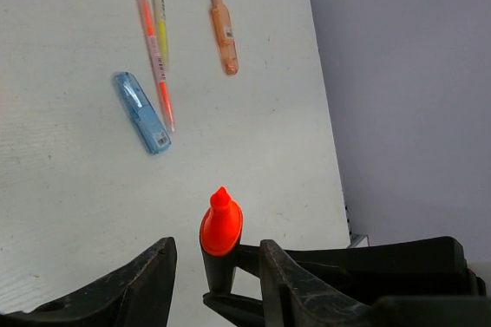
Operator: Grasp planning: width of the orange cap at (222, 222)?
Robot: 17mm
Operator: farther from camera: the orange cap at (222, 222) or the yellow pen at (164, 56)?
(A) the yellow pen
(B) the orange cap
Robot: A
Operator: Calculate the distance from the orange highlighter at (220, 14) to the orange cap at (222, 222).
(A) 586mm
(B) 258mm
(C) 171mm
(D) 388mm
Robot: D
